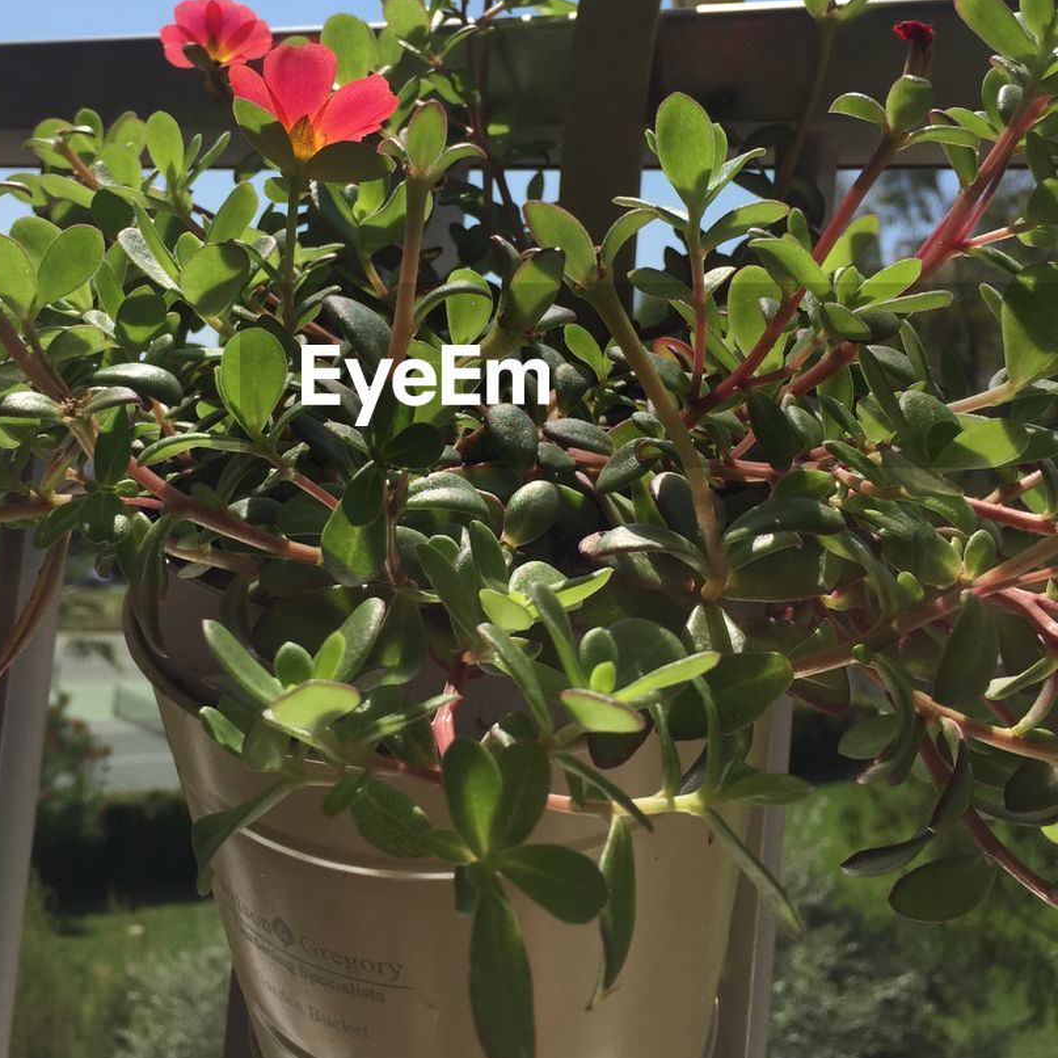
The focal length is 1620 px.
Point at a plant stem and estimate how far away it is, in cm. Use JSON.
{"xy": [670, 426], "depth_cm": 36.6}
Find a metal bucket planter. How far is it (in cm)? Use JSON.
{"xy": [405, 974], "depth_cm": 38.0}
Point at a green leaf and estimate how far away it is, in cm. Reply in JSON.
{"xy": [501, 990], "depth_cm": 29.0}
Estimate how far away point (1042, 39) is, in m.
0.41
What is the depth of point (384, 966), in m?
0.38
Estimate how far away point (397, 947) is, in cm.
38.0
